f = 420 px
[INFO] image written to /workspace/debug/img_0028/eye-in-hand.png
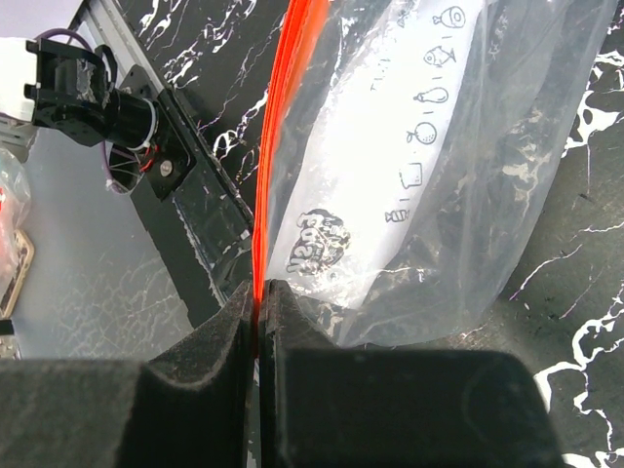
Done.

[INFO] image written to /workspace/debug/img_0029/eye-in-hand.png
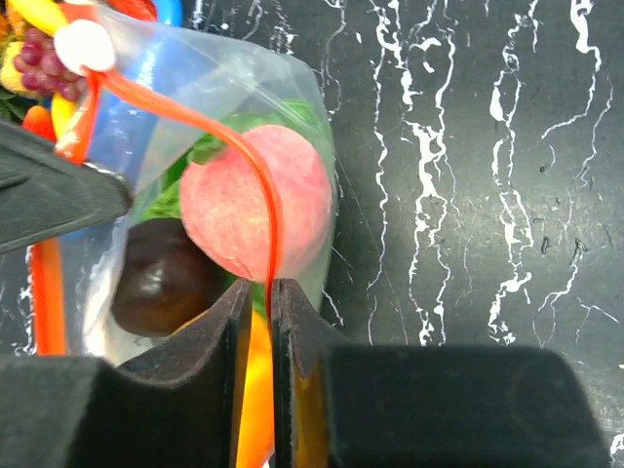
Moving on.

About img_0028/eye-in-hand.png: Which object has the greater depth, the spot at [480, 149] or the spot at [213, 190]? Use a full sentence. Between the spot at [480, 149] and the spot at [213, 190], the one lying at greater depth is the spot at [213, 190].
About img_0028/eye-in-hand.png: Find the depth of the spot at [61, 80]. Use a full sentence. Relative to the camera, the spot at [61, 80] sits at a depth of 15.5 inches.
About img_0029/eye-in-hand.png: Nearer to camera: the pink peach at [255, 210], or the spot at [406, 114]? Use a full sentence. Depth-wise, of the pink peach at [255, 210] and the spot at [406, 114], the nearer is the pink peach at [255, 210].
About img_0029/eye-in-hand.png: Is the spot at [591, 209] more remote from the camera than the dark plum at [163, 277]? Yes
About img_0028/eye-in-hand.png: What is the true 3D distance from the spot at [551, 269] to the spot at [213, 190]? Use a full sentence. The straight-line distance between the spot at [551, 269] and the spot at [213, 190] is 12.6 inches.
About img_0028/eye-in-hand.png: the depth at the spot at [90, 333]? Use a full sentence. By my estimate, the spot at [90, 333] is 21.8 inches from the camera.
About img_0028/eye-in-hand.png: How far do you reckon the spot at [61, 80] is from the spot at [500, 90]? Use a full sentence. The direct distance between the spot at [61, 80] and the spot at [500, 90] works out to 15.2 inches.
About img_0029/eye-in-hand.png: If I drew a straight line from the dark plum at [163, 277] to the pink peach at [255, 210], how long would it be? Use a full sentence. Going straight from the dark plum at [163, 277] to the pink peach at [255, 210] covers 2.3 inches.
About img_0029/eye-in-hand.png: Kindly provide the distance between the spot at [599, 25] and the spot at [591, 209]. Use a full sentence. A string stretched from the spot at [599, 25] to the spot at [591, 209] would measure 5.3 inches.
